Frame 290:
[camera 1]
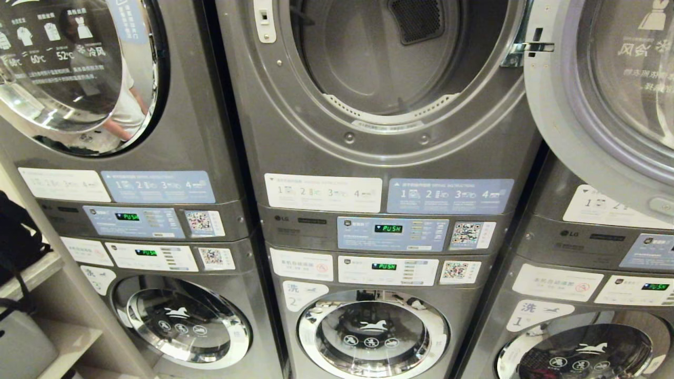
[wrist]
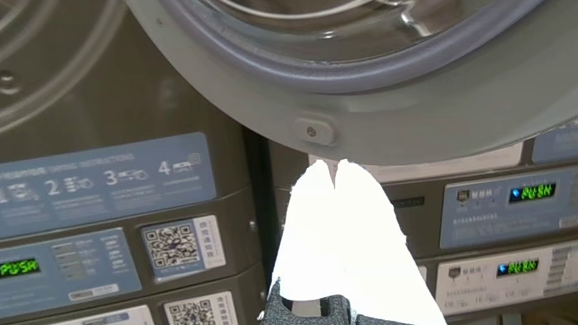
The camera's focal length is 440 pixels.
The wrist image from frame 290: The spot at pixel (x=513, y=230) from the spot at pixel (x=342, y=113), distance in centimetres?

41.1

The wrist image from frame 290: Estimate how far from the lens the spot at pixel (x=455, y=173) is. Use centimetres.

58.4

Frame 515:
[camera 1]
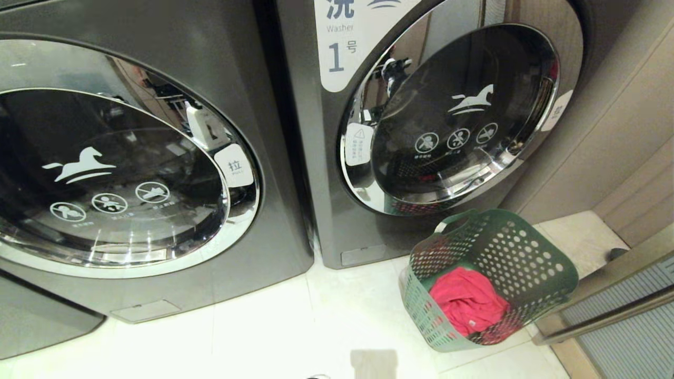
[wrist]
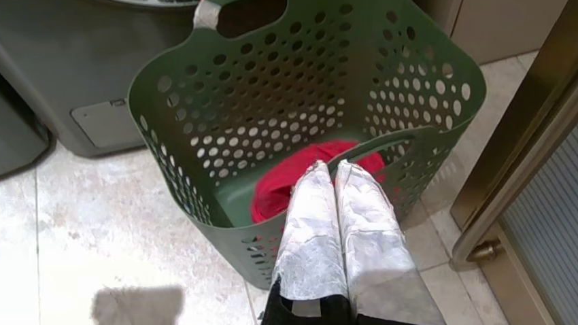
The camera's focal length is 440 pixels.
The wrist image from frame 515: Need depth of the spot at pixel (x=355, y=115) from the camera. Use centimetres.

79.8

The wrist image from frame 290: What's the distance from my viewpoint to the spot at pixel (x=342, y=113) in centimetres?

37.7

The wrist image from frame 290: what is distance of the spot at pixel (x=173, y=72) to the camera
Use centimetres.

51.6

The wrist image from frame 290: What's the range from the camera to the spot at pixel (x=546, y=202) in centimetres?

62.2

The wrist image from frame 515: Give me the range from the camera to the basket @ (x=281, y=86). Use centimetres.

69.7

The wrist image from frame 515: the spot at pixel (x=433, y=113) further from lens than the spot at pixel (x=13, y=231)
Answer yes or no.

No

